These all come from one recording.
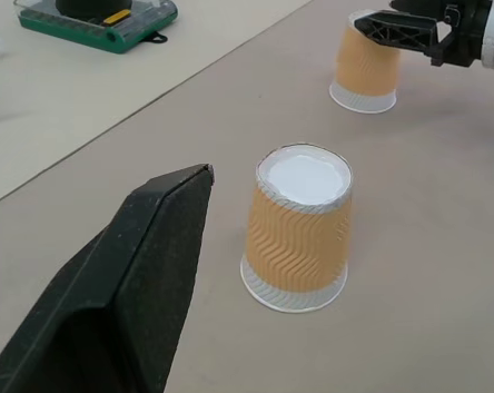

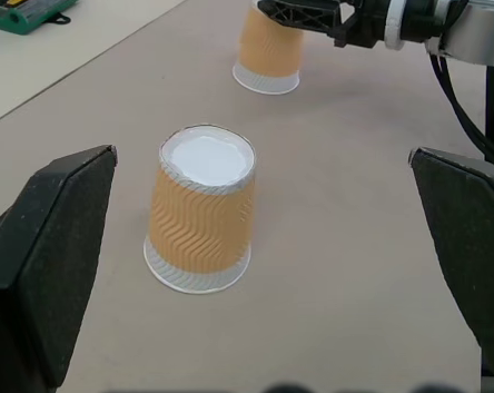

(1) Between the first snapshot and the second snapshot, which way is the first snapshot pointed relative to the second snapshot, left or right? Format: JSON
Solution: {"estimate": "left"}
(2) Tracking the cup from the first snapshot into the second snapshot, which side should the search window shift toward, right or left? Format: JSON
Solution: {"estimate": "left"}
